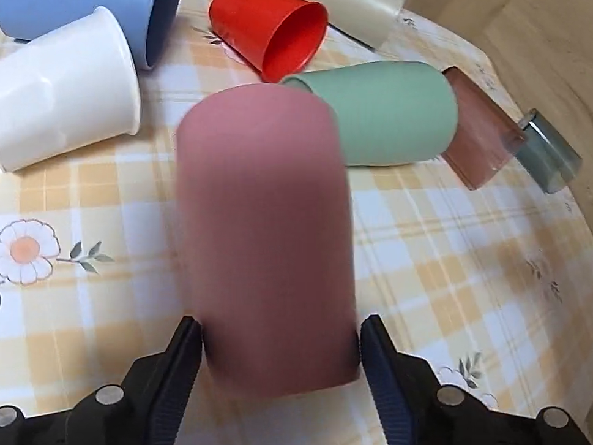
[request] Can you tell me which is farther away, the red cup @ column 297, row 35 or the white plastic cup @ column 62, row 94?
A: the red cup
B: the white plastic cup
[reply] A
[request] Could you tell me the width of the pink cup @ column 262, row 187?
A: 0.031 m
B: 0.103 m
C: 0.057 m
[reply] C
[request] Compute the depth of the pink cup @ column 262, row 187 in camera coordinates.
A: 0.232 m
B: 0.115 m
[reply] B
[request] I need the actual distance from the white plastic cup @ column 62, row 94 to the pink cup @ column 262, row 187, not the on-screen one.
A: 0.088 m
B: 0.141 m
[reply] A
